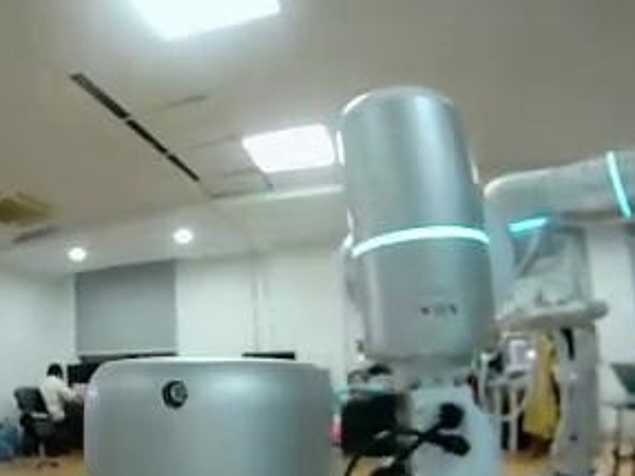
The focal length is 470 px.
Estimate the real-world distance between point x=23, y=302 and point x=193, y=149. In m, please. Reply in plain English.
Straight line: 3.32 metres.
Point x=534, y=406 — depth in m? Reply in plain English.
Somewhere near 3.89 metres.
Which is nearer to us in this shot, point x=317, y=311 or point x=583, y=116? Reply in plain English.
Point x=583, y=116 is in front.
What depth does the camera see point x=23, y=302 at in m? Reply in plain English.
Roughly 4.84 metres.
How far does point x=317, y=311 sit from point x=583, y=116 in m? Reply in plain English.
Estimated: 3.39 metres.
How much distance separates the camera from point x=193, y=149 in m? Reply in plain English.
Looks like 3.37 metres.
